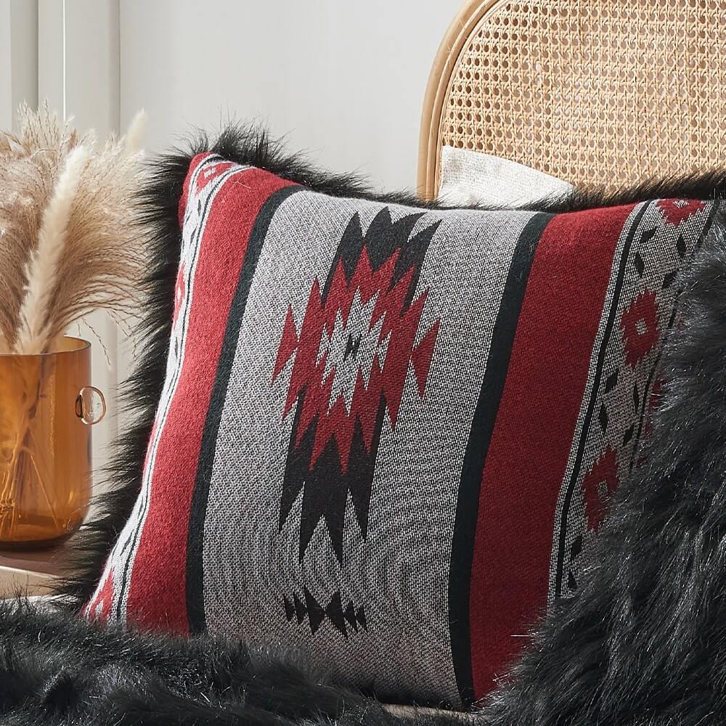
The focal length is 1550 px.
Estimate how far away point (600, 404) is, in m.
1.115
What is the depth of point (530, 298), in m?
1.136
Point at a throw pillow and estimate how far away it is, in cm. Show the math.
Pixel: (385, 413)
Opposite edges: (89, 613), (703, 195)
Size in the image = √((703 − 89)² + (613 − 195)²) = 743 px
Real size ≈ 54.8 cm
Distance = focal length × real size ÷ size in the image = 1550 × 54.8 ÷ 743 = 114.3 cm
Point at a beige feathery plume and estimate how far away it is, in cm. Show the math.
Pixel: (49, 258)
Opposite edges: (25, 353), (76, 147)
Size in the image = √((76 − 25)² + (353 − 147)²) = 212 px
Real size ≈ 22.2 cm
Distance = focal length × real size ÷ size in the image = 1550 × 22.2 ÷ 212 = 162.3 cm
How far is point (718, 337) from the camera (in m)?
1.000
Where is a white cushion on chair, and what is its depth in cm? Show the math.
Pixel: (492, 181)
Opposite edges: (441, 173), (570, 189)
Size in the image = √((570 − 441)² + (189 − 173)²) = 130 px
Real size ≈ 13.2 cm
Distance = focal length × real size ÷ size in the image = 1550 × 13.2 ÷ 130 = 157.4 cm
